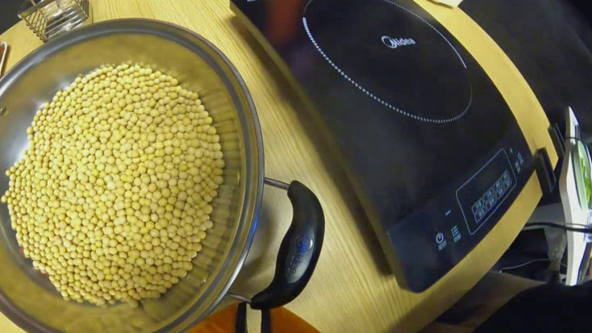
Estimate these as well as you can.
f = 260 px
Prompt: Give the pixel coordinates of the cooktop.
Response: (389,99)

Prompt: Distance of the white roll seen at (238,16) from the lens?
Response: This photo doesn't show any white roll.

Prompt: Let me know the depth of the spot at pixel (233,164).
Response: 16.4 centimetres

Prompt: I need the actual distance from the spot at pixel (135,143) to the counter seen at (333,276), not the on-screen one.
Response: 18.1 centimetres

